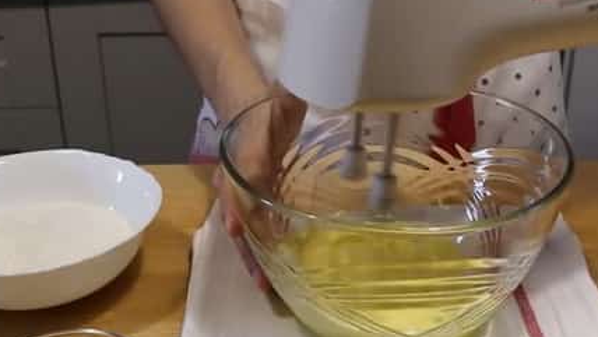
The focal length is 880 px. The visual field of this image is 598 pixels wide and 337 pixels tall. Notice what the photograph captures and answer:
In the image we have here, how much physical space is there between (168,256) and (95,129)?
994 mm

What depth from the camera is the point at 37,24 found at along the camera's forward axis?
5.10 feet

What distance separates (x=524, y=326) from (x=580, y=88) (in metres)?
0.92

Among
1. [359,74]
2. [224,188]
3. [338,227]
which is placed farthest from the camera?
[224,188]

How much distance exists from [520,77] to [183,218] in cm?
42

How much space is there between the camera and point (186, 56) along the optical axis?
903mm

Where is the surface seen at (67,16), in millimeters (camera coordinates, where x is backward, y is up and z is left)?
(-1543, 263, 399)

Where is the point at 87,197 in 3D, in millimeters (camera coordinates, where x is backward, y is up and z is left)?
(-755, -25, 180)

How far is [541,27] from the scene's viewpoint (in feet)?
1.64

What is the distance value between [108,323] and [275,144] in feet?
0.60

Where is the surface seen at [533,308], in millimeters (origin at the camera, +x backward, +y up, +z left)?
(-652, -105, -175)

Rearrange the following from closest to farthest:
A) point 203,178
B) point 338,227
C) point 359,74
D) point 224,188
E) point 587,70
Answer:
point 359,74 → point 338,227 → point 224,188 → point 203,178 → point 587,70

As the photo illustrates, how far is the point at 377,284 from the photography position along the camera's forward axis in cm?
60

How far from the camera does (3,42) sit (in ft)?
5.20

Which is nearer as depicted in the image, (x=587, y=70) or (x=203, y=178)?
(x=203, y=178)

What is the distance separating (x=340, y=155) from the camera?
0.70 m

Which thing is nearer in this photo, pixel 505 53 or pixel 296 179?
pixel 505 53

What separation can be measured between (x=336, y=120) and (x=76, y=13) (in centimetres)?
95

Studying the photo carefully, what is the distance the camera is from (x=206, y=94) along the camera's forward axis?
886 mm

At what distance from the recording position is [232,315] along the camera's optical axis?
0.65 meters

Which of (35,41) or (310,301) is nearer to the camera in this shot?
(310,301)

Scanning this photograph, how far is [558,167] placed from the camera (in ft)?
2.12

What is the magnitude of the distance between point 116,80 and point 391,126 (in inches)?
44.5
